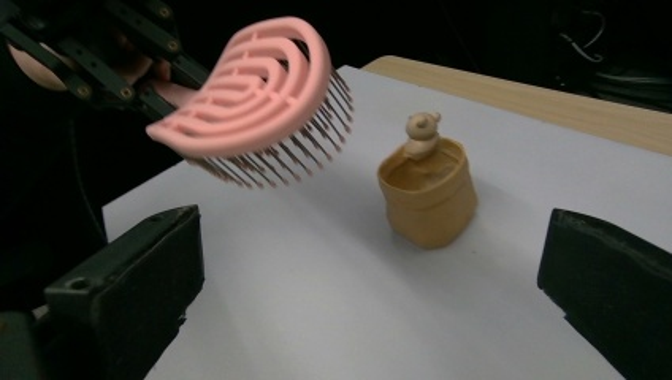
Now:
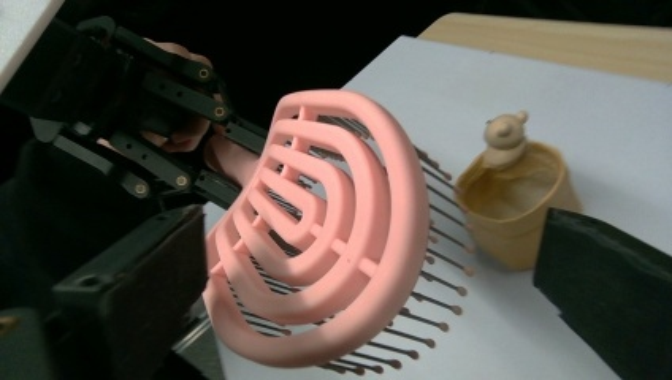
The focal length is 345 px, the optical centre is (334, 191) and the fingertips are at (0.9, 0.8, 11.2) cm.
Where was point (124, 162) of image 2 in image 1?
[71, 65]
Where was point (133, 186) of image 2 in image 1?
[76, 86]
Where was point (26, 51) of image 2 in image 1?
out of view
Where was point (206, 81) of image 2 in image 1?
[165, 19]
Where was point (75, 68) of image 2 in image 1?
out of view
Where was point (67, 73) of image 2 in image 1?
out of view
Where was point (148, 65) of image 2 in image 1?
out of view
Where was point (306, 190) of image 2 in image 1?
[253, 76]
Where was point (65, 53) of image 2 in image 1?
out of view
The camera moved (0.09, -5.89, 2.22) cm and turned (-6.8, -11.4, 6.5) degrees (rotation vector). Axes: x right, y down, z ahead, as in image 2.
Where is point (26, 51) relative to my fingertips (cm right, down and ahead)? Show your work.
In image 1: out of view, so can't triangulate
Estimated depth ≈ 13.4 cm
Right of the camera ≈ -12.1 cm
Down from the camera ≈ -5.5 cm
From the fingertips = (right, down, depth) - fingertips = (-12.1, -5.5, 13.4) - (0.9, 0.8, 11.2) = (-13.0, -6.3, 2.2) cm
Would closing now pinch that exact spot? no
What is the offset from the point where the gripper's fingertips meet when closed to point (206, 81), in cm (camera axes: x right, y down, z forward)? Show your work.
In image 1: (165, 19)
Lens distortion: small
With the camera's turn undone = (165, 19) rotated by (6.8, 11.4, -6.5) degrees = (216, -2)
Shift in y = -2 - 81 = -83 px
Pixels from centre = -2 - 191 = -193 px
Depth = (focal length × move down - pixels from centre × move ahead) / shift = (345 × (-5.89) - (-193) × 2.22) / (-83) = (-2032.05 - (-428.46)) / (-83) = -1603.59 / (-83) = 19.3 cm
Right of the camera = (x - centre x) × depth / focal length = (206 - 334) × 19.3 / 345 = -7.2 cm
Down from the camera = (y - centre y) × depth / focal length = (81 - 191) × 19.3 / 345 = -6.2 cm
From the fingertips = (right, down, depth) - fingertips = (-7.2, -6.2, 19.3) - (0.9, 0.8, 11.2) = (-8.1, -7.0, 8.1) cm
Would closing now pinch that exact spot? no
